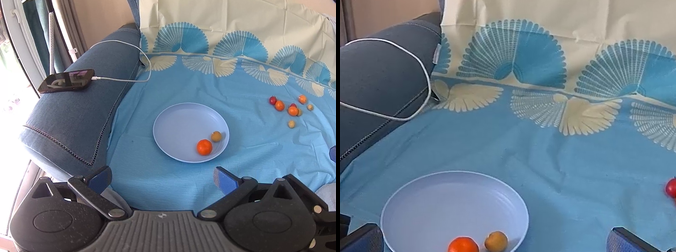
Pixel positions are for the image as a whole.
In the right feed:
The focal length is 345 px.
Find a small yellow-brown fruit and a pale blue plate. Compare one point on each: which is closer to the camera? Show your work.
Small yellow-brown fruit: at (496, 242), depth ≈ 41.8 cm
Pale blue plate: at (435, 202), depth ≈ 50.0 cm
Comparison: 41.8 < 50.0
Closer: small yellow-brown fruit
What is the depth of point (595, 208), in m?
0.497
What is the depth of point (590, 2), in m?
0.709
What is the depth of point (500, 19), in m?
0.779
